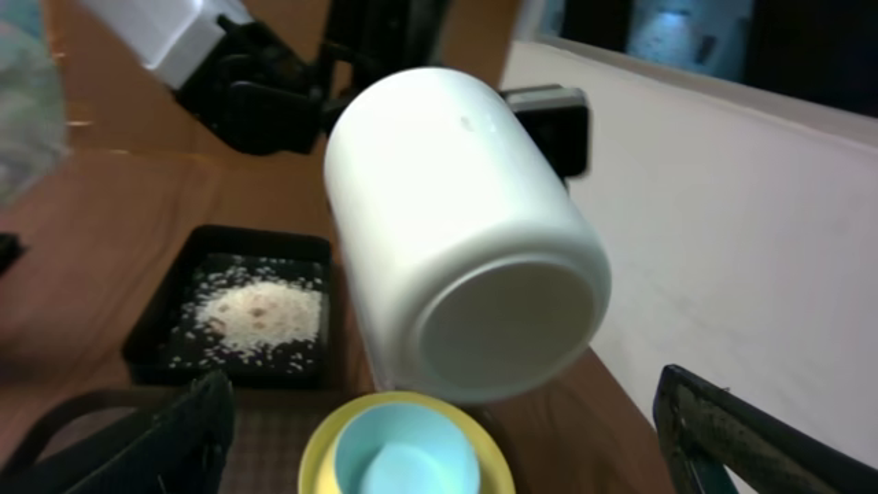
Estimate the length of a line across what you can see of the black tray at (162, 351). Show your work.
Real size ≈ 20.1 cm
Edges: (148, 303), (330, 312)
Apparent size = √((330 - 148)² + (312 - 303)²) = 182 px
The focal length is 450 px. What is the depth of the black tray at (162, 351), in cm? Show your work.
Distance from the camera = focal length × real size / apparent size = 450 × 20.1 / 182 = 49.7 cm
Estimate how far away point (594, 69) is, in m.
0.719
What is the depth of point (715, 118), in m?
0.511
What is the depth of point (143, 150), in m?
0.857
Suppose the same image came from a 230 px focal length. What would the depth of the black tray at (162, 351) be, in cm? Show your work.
Distance from the camera = focal length × real size / apparent size = 230 × 20.1 / 182 = 25.4 cm
